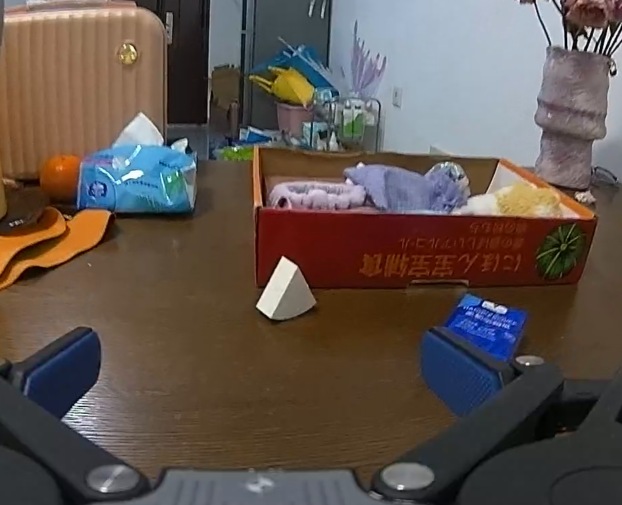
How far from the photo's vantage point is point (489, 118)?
1.423 metres

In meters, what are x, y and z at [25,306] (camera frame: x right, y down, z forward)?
(-0.223, 0.047, 0.351)

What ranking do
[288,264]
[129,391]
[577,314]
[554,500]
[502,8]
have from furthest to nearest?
1. [502,8]
2. [577,314]
3. [288,264]
4. [129,391]
5. [554,500]

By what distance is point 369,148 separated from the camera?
234.0cm

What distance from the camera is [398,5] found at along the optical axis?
6.560 feet

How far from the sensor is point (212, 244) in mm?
494

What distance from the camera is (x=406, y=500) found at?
6.0cm

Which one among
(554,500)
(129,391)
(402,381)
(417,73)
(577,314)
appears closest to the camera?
(554,500)

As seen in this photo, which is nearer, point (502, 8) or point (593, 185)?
point (593, 185)

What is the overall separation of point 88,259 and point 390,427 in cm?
31.3

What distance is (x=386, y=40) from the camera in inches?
85.01

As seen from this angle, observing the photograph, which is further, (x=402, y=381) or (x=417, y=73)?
(x=417, y=73)

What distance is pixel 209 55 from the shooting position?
456.1 cm

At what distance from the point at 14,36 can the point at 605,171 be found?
39.58 inches

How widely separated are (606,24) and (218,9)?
14.782ft

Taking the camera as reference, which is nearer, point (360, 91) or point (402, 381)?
point (402, 381)

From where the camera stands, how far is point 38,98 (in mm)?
564

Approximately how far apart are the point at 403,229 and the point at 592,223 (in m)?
0.199

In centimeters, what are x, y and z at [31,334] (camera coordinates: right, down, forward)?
(-19.9, 6.3, 32.2)

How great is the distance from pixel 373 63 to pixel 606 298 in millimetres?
2158

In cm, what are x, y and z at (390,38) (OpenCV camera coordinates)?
(37.5, -95.5, 211.5)

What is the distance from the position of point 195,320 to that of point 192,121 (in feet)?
15.577

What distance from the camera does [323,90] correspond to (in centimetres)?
261.4
